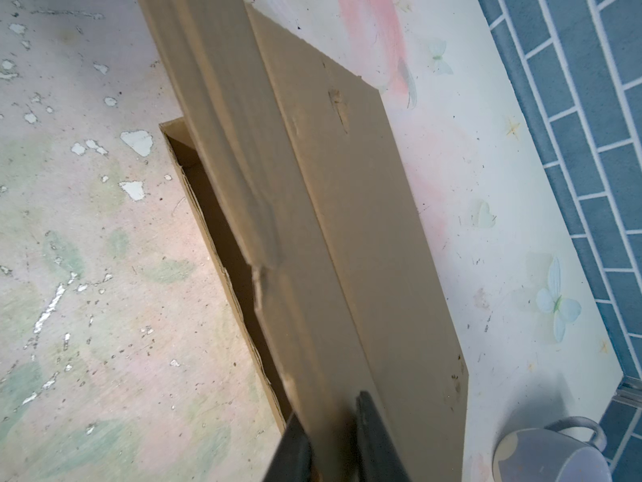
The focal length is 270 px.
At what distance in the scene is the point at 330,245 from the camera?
0.11m

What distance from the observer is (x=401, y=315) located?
15.2 centimetres

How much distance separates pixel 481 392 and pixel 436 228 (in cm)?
20.3

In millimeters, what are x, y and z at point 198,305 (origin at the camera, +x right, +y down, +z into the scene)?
(-99, 50, 224)

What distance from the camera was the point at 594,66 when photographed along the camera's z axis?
1.121 ft

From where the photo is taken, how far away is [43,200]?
196 mm

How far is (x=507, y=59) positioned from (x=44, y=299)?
60.3 centimetres

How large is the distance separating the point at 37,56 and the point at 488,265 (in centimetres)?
46.7

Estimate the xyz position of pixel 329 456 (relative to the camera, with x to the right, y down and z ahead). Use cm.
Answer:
(0.2, 5.5, 7.2)

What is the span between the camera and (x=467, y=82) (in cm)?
36.2

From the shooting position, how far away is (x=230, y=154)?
7.4cm

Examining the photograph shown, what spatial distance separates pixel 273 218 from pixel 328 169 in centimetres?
5.2

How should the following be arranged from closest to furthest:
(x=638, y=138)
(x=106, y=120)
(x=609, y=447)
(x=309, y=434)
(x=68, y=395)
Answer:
(x=309, y=434), (x=68, y=395), (x=106, y=120), (x=638, y=138), (x=609, y=447)

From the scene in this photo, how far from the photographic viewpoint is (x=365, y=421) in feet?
0.24

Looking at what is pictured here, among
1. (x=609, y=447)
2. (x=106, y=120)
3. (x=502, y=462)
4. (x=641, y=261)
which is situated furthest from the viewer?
(x=609, y=447)

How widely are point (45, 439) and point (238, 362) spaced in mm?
127

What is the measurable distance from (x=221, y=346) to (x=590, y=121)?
532 mm

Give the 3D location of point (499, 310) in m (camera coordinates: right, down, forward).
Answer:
(0.239, 0.087, 0.351)

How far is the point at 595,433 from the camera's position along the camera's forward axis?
0.988 ft

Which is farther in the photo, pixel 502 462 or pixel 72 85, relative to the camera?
pixel 502 462

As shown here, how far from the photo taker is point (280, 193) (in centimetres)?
8.8

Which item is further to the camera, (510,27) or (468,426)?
(510,27)

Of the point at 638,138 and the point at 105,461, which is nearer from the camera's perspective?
the point at 105,461
